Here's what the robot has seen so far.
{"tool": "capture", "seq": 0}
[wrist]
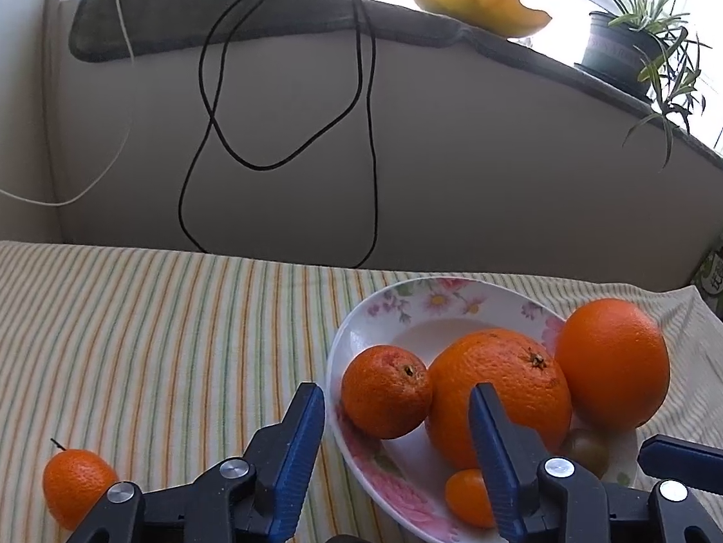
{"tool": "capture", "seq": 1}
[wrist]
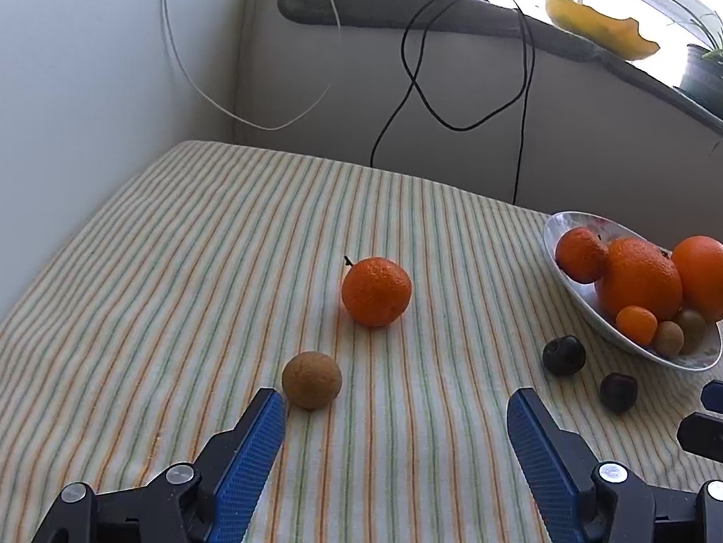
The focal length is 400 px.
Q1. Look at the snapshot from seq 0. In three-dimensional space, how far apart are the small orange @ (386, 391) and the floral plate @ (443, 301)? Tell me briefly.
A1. Close to 105 mm.

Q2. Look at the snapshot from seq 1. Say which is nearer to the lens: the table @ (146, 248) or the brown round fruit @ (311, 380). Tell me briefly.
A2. The brown round fruit is closer.

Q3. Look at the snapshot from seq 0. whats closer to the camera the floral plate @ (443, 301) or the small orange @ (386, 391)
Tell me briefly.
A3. Pretty sure it's the small orange.

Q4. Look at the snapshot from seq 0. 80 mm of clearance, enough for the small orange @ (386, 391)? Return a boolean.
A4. True

